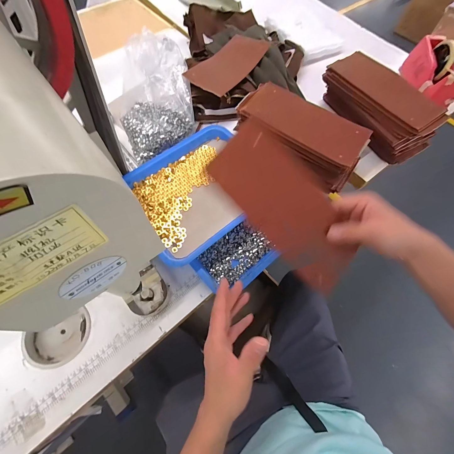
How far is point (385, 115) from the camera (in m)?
0.52
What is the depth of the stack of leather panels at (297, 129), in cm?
53.7
